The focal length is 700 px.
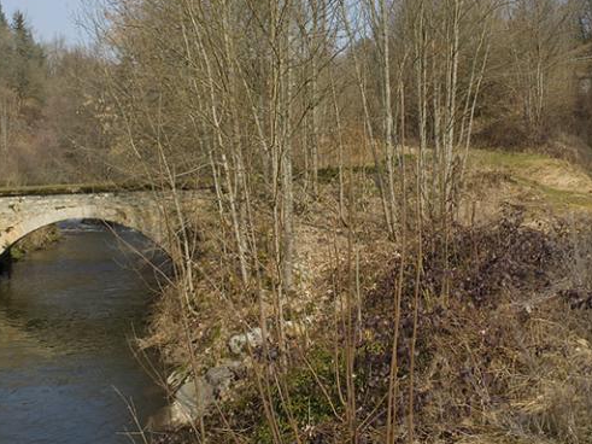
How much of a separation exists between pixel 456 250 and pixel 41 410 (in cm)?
635

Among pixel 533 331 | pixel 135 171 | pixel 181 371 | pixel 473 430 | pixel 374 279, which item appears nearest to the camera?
pixel 473 430

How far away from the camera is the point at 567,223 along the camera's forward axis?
399 inches

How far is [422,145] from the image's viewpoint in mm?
9466

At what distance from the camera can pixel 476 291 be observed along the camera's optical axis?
21.5 feet

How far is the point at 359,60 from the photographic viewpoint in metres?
9.57

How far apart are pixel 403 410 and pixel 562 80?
2514cm

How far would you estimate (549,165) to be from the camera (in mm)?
20953

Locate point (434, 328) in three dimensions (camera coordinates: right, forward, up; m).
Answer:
(1.18, 5.95, -0.90)

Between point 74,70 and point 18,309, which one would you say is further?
point 74,70

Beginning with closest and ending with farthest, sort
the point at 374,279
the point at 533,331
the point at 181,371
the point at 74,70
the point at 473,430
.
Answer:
the point at 473,430, the point at 533,331, the point at 374,279, the point at 181,371, the point at 74,70

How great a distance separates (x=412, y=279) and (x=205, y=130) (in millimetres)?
3538

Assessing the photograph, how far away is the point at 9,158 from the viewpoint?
3726 cm

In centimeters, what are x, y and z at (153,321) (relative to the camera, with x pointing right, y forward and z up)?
(-278, 1408, -194)

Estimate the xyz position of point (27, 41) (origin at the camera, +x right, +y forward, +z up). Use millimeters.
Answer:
(-25045, 65734, 16865)

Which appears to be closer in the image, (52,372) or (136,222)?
(52,372)

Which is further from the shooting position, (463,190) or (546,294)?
(463,190)

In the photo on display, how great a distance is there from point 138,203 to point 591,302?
13860mm

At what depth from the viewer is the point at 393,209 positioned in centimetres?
1083

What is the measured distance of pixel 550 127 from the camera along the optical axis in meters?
25.1

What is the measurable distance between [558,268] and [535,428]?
2.91 meters

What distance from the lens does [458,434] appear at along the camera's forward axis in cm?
491

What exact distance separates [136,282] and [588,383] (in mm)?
15946
